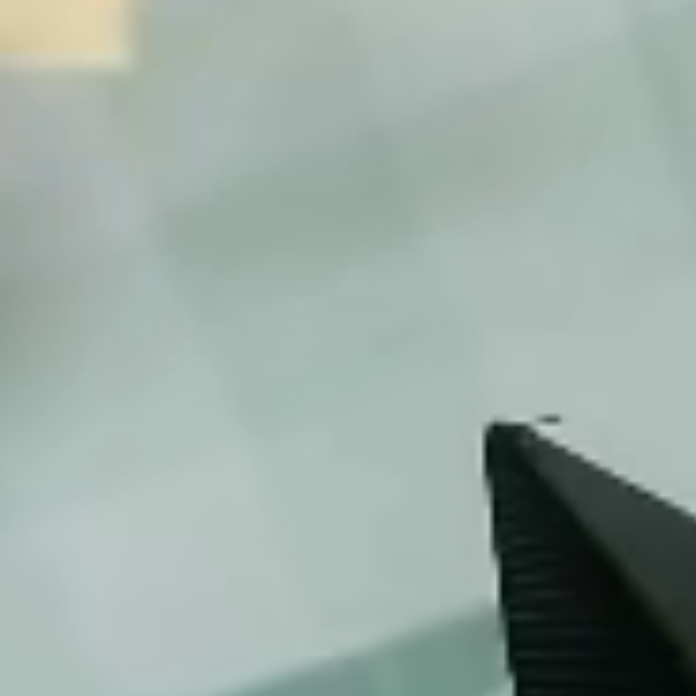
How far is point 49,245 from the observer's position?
279 millimetres

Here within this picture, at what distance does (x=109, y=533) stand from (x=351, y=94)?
82 mm

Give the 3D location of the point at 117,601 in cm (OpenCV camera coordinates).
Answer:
(-3.8, 4.2, 29.9)

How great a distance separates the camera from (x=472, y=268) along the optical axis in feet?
0.932

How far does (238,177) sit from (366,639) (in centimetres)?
8.0

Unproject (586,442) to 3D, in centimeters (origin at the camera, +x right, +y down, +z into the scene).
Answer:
(3.7, 1.5, 29.4)

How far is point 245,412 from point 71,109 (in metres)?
0.056

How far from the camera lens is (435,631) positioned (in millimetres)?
303

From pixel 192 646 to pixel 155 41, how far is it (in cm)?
10.1

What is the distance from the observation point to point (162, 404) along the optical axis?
0.289 m

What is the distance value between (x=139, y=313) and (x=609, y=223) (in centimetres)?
7.3

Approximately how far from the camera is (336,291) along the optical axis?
11.18 inches

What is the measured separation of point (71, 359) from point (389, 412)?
51mm

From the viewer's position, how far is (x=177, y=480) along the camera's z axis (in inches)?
11.53

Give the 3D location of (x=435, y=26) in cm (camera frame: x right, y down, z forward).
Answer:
(1.3, -4.8, 27.1)

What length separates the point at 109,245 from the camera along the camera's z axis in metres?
0.279

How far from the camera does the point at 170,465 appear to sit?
0.292 metres

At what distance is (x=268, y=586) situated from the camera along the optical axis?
300 mm
